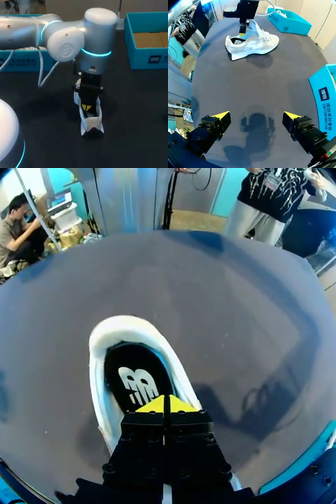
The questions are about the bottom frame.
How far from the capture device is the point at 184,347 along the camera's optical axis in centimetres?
21.5

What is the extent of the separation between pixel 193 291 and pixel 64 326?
0.23 meters

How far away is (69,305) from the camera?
8.59 inches

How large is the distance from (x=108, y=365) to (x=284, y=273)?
491 mm

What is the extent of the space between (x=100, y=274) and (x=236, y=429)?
35.8 cm

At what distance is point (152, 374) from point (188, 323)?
0.13 metres

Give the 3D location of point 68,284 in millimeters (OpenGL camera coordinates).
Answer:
(-195, 102, -230)

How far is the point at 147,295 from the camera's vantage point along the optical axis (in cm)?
23.5

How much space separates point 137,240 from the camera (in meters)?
0.28

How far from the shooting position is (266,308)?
25.6 cm

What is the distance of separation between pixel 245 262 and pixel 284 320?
0.16 meters

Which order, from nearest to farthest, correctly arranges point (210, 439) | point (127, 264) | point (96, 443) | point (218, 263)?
point (210, 439)
point (96, 443)
point (127, 264)
point (218, 263)

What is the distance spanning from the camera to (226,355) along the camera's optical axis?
21.8 centimetres

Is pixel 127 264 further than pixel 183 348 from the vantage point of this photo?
Yes

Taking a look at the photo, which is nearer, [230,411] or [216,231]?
[230,411]

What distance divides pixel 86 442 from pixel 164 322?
0.752 feet

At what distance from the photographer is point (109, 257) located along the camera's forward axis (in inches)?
10.05

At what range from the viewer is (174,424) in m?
0.07

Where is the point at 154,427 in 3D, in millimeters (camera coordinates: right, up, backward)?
(-7, -49, -69)

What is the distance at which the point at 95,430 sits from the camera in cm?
16.6

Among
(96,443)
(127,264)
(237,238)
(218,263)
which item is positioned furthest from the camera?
(237,238)

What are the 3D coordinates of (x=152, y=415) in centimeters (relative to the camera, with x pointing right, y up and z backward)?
(-1.0, -4.8, -8.0)

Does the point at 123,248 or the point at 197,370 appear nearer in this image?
the point at 197,370
